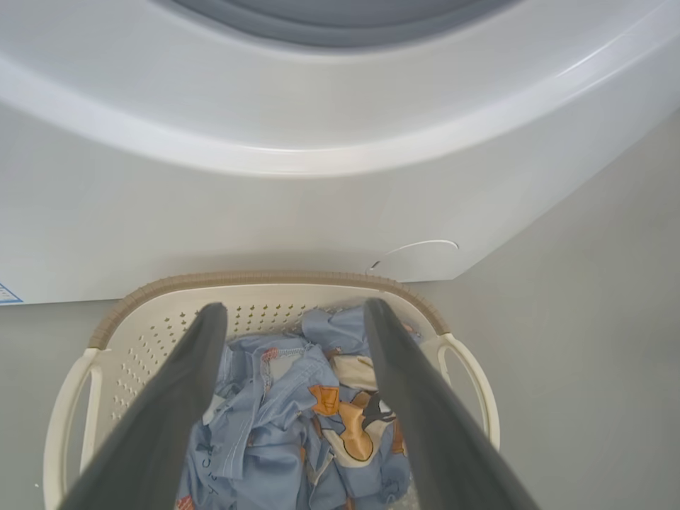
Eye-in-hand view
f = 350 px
From the camera's viewpoint, the closer of pixel x=9, y=69 and pixel x=350, y=383 is pixel x=9, y=69.
In camera coordinates, pixel x=18, y=253 has a depth of twenty-three centimetres.
Seen from the camera, pixel x=258, y=58 lies at a depth of sixteen centimetres.
